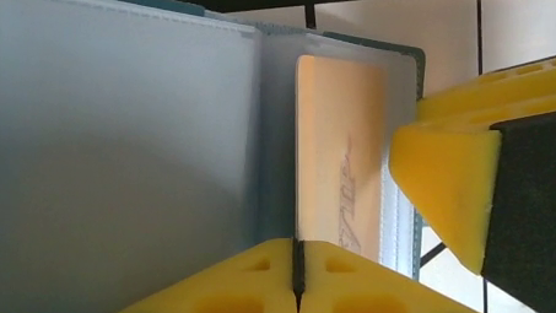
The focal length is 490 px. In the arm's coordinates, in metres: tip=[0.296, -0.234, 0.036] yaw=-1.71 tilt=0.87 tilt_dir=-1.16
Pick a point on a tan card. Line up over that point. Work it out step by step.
Tan card: at (339, 92)
Where the gripper would land: (259, 249)
Offset right in the picture ≈ 0.020 m
Offset up in the picture ≈ 0.032 m
Picture right, in the arm's axes = (cos(yaw), sin(yaw)) = (cos(-1.71), sin(-1.71)) = (-0.139, -0.990)
Picture up, in the arm's axes = (-sin(yaw), cos(yaw)) = (0.990, -0.139)
Move = offset right × picture right + offset up × picture up = 0.020 × (-0.139, -0.990) + 0.032 × (0.990, -0.139) = (0.029, -0.024) m
New position = tip + move = (0.296, -0.234) + (0.029, -0.024) = (0.325, -0.258) m
Distance to move = √(0.029² + (-0.024)²) = 0.038 m
Lined up before the move (within 0.02 m)? 0.038 ≥ 0.02, so no
